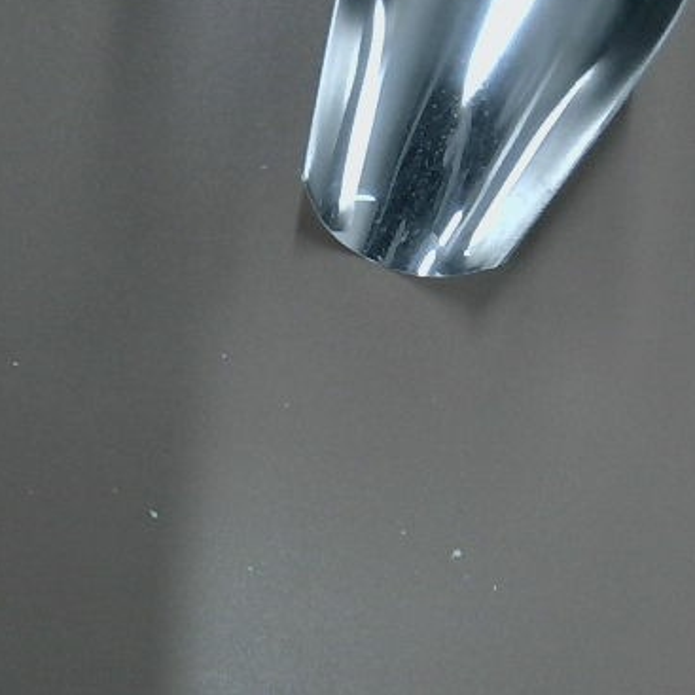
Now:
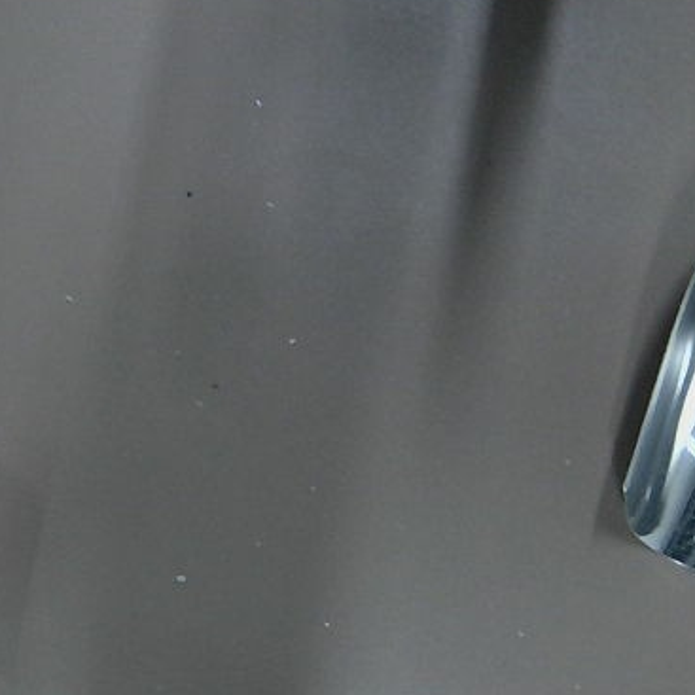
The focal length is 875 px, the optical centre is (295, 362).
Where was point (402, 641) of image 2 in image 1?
[96, 374]
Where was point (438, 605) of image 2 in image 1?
[132, 333]
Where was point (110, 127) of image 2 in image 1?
out of view
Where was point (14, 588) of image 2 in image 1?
out of view
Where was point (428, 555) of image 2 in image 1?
[118, 281]
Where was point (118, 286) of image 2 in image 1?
out of view
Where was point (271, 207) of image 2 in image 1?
out of view
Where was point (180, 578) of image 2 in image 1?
out of view
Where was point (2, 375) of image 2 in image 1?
out of view
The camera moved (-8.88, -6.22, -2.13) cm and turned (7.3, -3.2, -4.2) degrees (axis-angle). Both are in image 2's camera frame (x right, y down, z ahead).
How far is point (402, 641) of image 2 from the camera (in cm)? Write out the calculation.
In image 1: (96, 374)
Lens distortion: small
Without the rotation = (96, 374) rotated by (-7.3, 3.2, 4.2) degrees = (141, 473)
Disparity in x = 141 − 402 = -261 px
Pixels from centre = 141 − 295 = -154 px
Depth = (focal length × move right − pixels from centre × move ahead) / disparity = (875 × (-8.88) − (-154) × (-2.13)) / (-261) = (-7770 − 328.02) / (-261) = -8098.02 / (-261) = 31.0 cm
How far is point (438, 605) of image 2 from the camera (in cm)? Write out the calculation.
In image 1: (132, 333)
Lens distortion: small
Without the rotation = (132, 333) rotated by (-7.3, 3.2, 4.2) degrees = (180, 434)
Disparity in x = 180 − 438 = -258 px
Pixels from centre = 180 − 295 = -115 px
Depth = (focal length × move right − pixels from centre × move ahead) / disparity = (875 × (-8.88) − (-115) × (-2.13)) / (-258) = (-7770 − 244.95) / (-258) = -8014.95 / (-258) = 31.1 cm
